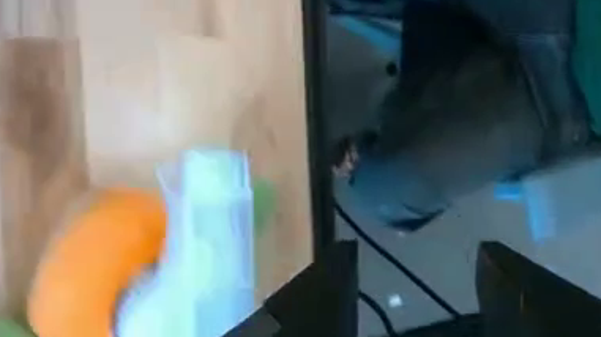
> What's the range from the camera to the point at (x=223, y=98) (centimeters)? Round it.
around 40 cm
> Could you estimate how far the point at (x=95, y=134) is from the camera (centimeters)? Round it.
around 36 cm
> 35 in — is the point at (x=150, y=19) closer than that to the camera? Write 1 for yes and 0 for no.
1
